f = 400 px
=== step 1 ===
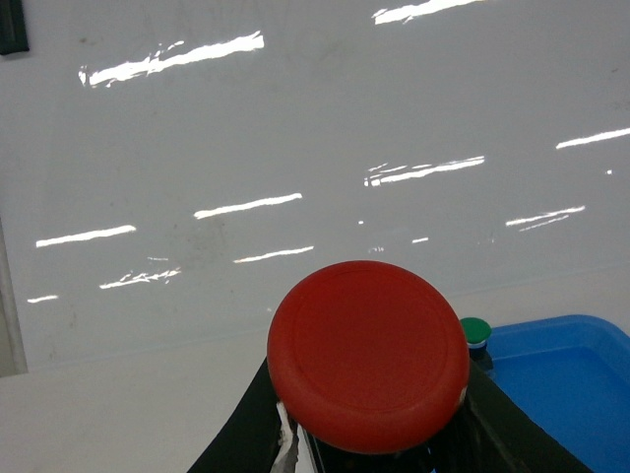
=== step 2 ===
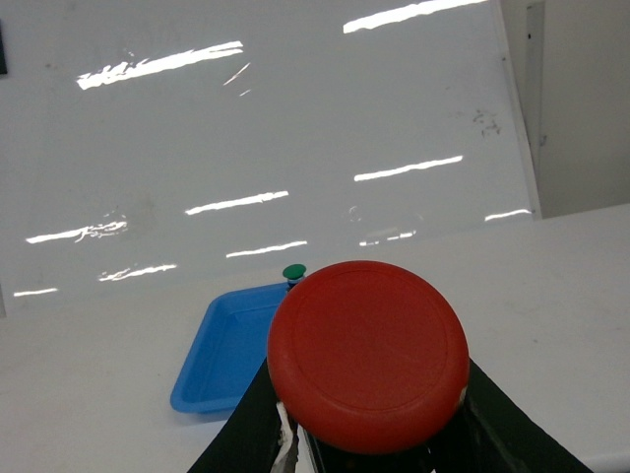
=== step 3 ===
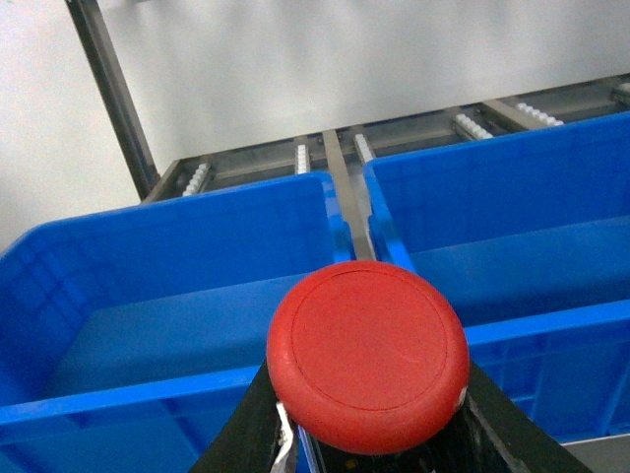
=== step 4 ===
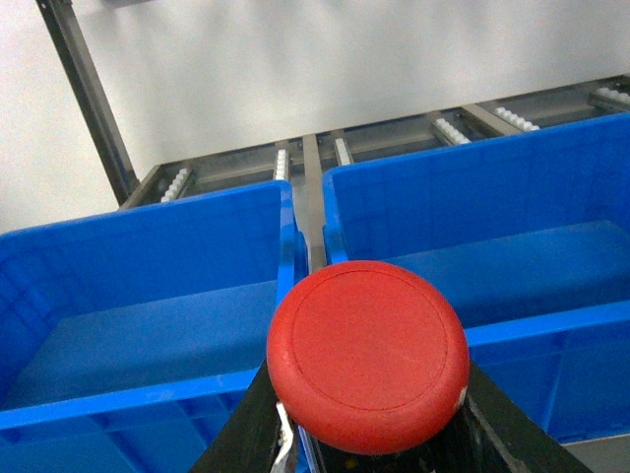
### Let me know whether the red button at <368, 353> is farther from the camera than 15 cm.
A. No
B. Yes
A

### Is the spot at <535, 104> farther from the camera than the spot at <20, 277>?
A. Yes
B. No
A

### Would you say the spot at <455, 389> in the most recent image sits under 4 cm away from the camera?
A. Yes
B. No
B

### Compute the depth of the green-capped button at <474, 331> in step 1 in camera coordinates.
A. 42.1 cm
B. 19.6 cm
A

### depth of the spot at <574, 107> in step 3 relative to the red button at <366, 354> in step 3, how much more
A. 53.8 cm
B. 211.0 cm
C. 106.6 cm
C

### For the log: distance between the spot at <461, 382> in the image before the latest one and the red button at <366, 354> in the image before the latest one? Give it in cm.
1.7 cm

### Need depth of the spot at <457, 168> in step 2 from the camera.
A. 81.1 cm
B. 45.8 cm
A

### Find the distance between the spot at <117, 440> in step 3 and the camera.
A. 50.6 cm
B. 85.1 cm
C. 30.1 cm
C

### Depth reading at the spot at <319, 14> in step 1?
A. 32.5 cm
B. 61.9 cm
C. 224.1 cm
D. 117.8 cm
B

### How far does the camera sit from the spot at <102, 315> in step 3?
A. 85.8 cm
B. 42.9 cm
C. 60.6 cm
C

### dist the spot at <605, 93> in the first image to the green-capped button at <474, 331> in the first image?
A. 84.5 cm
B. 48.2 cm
B

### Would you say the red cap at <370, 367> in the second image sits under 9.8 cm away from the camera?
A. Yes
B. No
A

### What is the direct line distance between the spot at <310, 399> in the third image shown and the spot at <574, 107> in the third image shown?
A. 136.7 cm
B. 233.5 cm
A

